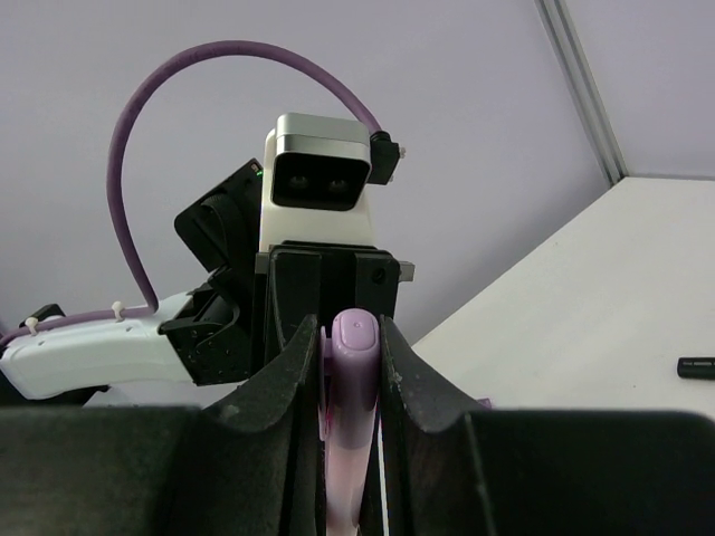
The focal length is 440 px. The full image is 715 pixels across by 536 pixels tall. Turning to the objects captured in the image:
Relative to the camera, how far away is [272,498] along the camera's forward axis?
6.4 cm

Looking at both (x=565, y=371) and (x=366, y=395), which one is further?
(x=565, y=371)

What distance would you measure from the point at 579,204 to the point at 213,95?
0.700 m

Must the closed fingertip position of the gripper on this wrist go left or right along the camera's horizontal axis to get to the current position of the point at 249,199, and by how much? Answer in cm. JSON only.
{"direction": "left", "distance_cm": 6.3}

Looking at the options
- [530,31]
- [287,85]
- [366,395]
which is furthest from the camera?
[530,31]

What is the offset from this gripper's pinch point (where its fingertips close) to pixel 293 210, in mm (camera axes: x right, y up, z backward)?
(-28, 49, -61)

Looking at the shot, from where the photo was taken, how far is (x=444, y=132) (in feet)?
2.459

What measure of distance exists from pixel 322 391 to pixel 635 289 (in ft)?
1.906

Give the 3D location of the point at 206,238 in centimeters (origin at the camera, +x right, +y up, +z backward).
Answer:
(-9.6, 2.0, -28.0)

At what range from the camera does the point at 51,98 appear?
1.893 ft

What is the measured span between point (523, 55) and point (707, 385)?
597 millimetres

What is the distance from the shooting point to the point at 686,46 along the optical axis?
60.3 cm

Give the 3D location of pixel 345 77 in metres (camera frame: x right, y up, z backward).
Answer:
(-0.015, 0.301, -0.683)

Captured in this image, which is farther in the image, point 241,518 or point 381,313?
point 381,313

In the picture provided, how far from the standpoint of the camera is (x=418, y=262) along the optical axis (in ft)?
2.590

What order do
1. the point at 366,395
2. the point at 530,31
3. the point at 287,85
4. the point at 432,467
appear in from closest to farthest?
the point at 432,467 → the point at 366,395 → the point at 287,85 → the point at 530,31

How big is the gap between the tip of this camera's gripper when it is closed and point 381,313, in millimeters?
52

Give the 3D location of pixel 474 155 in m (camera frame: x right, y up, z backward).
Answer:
(0.211, 0.202, -0.775)

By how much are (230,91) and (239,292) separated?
1.487 ft

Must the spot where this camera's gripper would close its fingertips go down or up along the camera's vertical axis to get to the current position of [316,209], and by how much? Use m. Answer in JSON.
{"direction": "up", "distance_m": 0.050}

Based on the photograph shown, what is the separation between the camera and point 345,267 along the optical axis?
20.5 cm

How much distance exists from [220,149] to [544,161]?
582mm

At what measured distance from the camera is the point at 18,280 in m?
0.613

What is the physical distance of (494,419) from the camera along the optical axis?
1.55 inches

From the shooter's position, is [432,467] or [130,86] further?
[130,86]

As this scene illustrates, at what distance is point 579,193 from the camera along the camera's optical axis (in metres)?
0.856

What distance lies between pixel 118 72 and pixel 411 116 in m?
0.439
